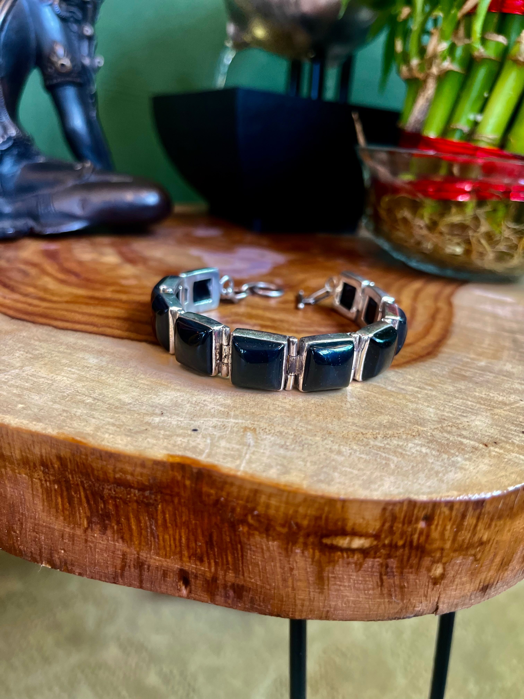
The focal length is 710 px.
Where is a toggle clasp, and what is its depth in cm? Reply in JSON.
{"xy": [247, 290], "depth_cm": 24.0}
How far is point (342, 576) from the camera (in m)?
0.15
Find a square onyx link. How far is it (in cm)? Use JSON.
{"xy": [258, 359], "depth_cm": 17.4}
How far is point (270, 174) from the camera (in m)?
0.30
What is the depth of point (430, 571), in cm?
15.1
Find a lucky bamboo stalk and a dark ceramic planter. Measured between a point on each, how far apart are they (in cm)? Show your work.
Lucky bamboo stalk: pixel (450, 84), depth: about 24.9 cm
Dark ceramic planter: pixel (271, 156), depth: about 30.0 cm
Offset across the image: about 6.3 cm
Depth offset = 30.0 - 24.9 = 5.1 cm
Distance = sqrt(offset across the image^2 + depth offset^2) = sqrt(6.3^2 + 5.1^2) = 8.1 cm
